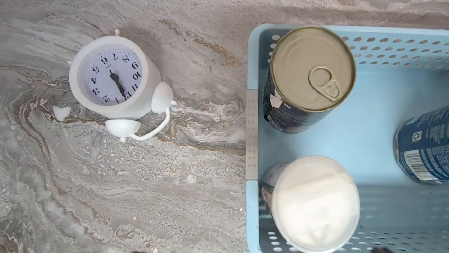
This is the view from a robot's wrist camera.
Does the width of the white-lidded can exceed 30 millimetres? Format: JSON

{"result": true}

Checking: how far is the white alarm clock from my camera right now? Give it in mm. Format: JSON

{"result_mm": 271}

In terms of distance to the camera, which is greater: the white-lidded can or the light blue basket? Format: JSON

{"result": "light blue basket"}

